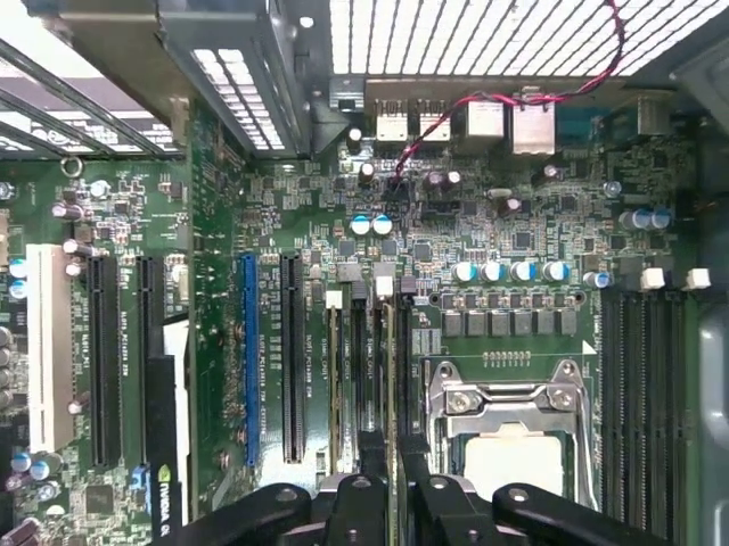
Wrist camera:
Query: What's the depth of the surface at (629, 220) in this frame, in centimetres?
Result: 20.0 centimetres, roughly.
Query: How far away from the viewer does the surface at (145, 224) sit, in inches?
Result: The surface at (145, 224) sits about 7.8 inches away.
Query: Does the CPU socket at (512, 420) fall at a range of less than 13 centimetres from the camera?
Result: no
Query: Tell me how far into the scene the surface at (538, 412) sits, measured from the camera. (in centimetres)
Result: Depth: 19.8 centimetres.
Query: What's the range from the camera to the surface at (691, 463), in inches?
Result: That's 8.1 inches.
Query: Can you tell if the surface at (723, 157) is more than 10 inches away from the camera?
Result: no
